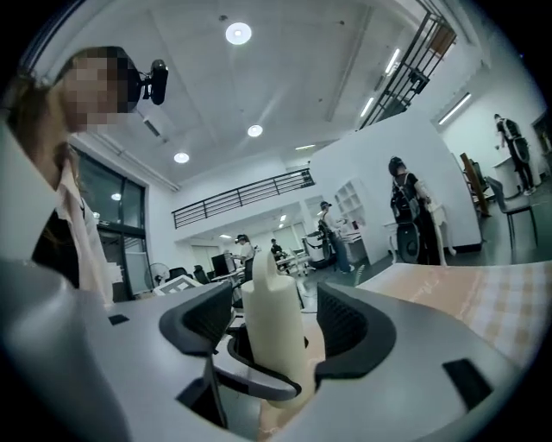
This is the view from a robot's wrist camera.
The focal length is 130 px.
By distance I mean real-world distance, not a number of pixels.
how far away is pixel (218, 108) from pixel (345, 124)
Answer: 638.2 centimetres
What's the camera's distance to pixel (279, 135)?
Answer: 541.9 centimetres
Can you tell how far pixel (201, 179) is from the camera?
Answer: 535.1 centimetres
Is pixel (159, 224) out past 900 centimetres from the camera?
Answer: no
